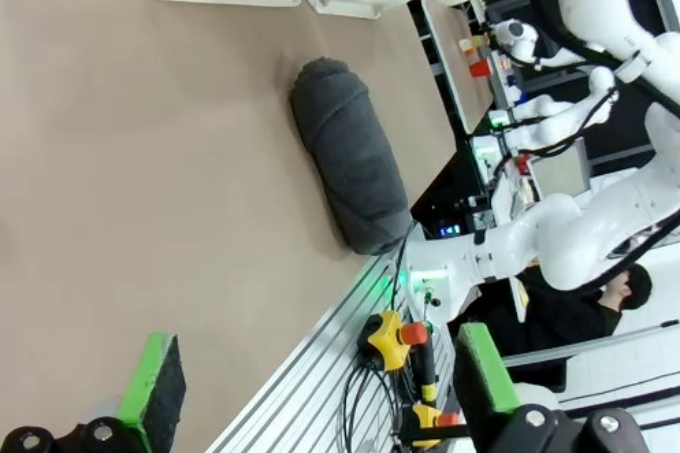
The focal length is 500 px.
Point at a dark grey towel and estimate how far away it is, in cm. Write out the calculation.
Pixel: (344, 137)
Endpoints: (318, 169), (388, 141)
Apparent size = √((388 - 318)² + (169 - 141)²) = 75 px
Real size ≈ 7.8 cm
Depth = focal length × real size / apparent size = 500 × 7.8 / 75 = 52.0 cm
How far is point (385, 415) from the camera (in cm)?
82.0
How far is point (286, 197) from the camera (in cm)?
46.0
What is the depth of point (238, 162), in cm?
41.0
